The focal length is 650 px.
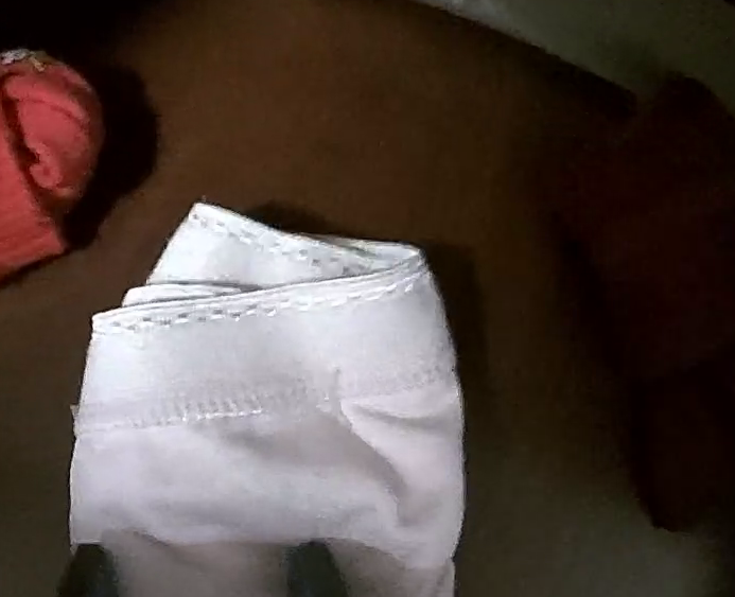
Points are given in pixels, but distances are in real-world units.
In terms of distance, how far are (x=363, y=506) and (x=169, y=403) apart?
0.038m

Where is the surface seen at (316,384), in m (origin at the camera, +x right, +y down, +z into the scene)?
(-0.009, 0.015, 0.112)

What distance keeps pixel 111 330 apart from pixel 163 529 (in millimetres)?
38

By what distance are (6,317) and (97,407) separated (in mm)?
68

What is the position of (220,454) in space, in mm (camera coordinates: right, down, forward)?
(-25, 27, 107)

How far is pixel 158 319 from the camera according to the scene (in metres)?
0.114

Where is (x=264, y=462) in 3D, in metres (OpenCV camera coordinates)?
(-0.017, 0.028, 0.107)

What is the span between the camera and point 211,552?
107 millimetres

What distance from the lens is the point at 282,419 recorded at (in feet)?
0.361

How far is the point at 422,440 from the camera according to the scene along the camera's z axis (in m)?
0.111

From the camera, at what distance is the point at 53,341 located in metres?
0.156

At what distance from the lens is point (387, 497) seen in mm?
110

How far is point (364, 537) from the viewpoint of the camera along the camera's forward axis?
4.31 inches

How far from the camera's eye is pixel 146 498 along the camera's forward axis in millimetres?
107

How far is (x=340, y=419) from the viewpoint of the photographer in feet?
0.364

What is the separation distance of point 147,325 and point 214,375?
0.016 metres
